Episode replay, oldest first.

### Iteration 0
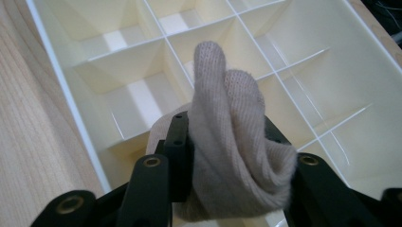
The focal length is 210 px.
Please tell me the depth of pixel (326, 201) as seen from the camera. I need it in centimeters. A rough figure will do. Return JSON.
{"answer_cm": 5}

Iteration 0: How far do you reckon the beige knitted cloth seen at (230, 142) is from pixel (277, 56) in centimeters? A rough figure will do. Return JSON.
{"answer_cm": 18}

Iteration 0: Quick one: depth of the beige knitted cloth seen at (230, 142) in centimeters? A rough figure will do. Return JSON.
{"answer_cm": 7}


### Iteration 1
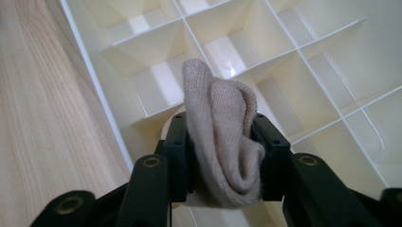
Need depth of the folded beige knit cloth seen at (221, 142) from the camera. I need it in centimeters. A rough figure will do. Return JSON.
{"answer_cm": 7}

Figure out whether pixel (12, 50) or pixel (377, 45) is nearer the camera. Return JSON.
{"answer": "pixel (377, 45)"}

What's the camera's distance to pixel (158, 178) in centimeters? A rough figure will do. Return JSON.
{"answer_cm": 6}


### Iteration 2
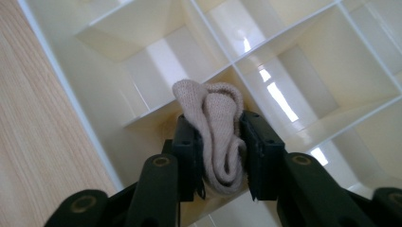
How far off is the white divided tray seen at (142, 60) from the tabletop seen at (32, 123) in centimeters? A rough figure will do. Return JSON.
{"answer_cm": 10}

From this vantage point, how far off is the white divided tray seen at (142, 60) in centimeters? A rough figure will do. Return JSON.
{"answer_cm": 16}

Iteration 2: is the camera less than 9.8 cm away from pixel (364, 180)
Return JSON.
{"answer": false}

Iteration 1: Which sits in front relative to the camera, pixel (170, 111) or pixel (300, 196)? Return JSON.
{"answer": "pixel (300, 196)"}

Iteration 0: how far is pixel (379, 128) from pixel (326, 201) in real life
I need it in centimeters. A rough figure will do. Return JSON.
{"answer_cm": 16}

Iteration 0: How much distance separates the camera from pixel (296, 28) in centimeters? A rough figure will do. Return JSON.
{"answer_cm": 19}

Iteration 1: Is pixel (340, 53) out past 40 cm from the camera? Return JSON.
{"answer": false}

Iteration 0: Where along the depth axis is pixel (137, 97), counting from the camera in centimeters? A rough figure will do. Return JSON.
{"answer_cm": 18}

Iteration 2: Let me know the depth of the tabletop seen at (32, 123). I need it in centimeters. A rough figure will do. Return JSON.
{"answer_cm": 16}

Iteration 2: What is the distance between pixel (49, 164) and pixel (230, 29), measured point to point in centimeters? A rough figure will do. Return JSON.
{"answer_cm": 17}

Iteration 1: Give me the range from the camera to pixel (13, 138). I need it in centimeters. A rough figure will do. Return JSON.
{"answer_cm": 17}

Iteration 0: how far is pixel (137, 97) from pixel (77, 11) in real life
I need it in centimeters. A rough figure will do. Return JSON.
{"answer_cm": 8}

